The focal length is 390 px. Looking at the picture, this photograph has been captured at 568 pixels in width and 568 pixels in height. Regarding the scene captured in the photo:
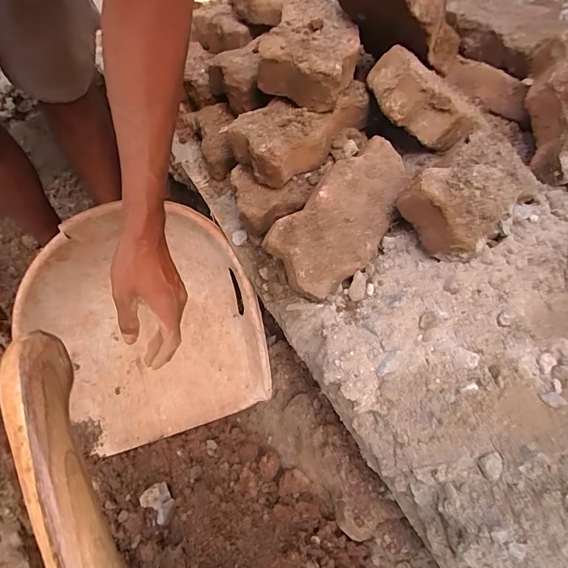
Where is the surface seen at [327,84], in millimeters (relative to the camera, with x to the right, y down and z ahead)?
(54, -251, 487)

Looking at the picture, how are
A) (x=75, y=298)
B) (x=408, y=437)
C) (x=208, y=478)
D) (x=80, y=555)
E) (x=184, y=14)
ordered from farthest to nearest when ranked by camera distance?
(x=75, y=298), (x=208, y=478), (x=408, y=437), (x=184, y=14), (x=80, y=555)

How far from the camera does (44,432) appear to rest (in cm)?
22.4

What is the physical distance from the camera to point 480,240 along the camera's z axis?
0.430 metres

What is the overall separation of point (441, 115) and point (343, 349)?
1.085ft

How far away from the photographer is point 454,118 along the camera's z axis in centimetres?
50.6

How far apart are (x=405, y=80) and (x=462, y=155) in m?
0.116

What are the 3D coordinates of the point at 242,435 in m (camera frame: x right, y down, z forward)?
(-0.072, 0.267, 0.680)

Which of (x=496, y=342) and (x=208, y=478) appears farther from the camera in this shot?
(x=208, y=478)

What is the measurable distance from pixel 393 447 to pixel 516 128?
1.709 feet

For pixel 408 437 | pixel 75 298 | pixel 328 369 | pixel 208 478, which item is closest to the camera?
pixel 408 437

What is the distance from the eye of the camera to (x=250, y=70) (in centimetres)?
57.0

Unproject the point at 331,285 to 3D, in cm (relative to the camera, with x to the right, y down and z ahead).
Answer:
(6.0, 0.2, 49.2)

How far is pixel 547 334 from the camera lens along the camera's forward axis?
43.2 centimetres

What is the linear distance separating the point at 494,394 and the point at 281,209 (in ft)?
1.140

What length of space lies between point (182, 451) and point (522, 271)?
0.582 metres

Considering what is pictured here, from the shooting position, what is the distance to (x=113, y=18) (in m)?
0.345

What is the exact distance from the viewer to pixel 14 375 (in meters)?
0.227

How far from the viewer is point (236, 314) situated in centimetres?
69.9

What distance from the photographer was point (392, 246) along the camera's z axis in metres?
0.514

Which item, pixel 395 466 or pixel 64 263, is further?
pixel 64 263

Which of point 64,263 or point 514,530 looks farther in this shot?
point 64,263

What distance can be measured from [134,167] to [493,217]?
397 mm
